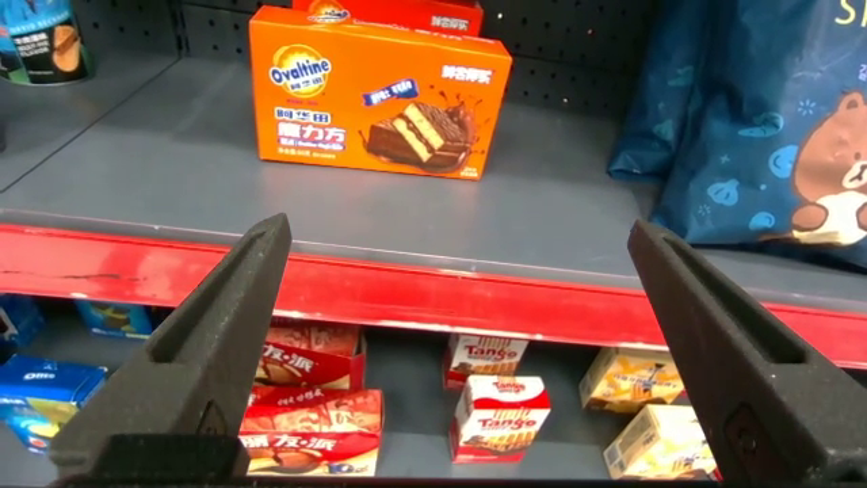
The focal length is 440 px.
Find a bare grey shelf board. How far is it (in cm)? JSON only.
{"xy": [170, 175], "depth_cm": 31.0}
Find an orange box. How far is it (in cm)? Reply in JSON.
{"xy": [377, 95], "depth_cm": 31.2}
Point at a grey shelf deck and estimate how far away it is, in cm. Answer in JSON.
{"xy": [404, 353], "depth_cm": 70.2}
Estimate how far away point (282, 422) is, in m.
0.497
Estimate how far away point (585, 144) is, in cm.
44.9
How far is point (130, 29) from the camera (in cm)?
46.4
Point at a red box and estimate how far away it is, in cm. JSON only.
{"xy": [314, 351], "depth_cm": 55.3}
